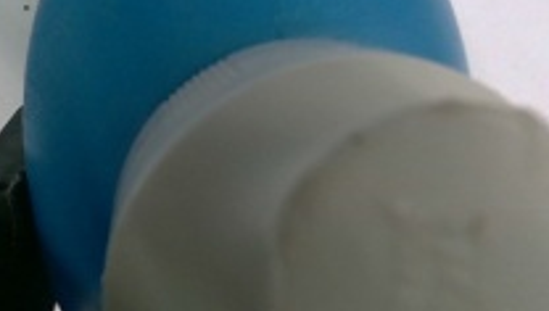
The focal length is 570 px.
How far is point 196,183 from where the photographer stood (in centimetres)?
6.4

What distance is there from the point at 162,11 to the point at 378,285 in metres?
0.049

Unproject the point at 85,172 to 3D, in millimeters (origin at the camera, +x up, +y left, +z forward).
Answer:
(-3, 29, 85)

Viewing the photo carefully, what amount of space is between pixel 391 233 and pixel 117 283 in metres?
0.031

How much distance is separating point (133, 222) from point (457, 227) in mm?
35

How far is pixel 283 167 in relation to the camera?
0.062 metres

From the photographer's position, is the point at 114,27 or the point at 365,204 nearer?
the point at 365,204

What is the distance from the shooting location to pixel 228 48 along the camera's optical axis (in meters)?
0.083

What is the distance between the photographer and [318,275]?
6.0 cm

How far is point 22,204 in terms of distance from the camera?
9.1cm

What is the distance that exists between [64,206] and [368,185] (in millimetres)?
49

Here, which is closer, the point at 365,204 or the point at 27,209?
the point at 365,204

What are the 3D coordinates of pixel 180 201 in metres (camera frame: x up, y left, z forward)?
(-0.005, 0.011, 0.064)

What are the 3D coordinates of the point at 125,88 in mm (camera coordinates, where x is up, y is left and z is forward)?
(10, 22, 83)

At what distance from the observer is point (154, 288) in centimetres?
6.4

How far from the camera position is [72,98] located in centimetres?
8.5

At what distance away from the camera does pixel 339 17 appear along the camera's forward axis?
0.294 feet

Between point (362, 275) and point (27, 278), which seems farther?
point (27, 278)

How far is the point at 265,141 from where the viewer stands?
0.211 feet
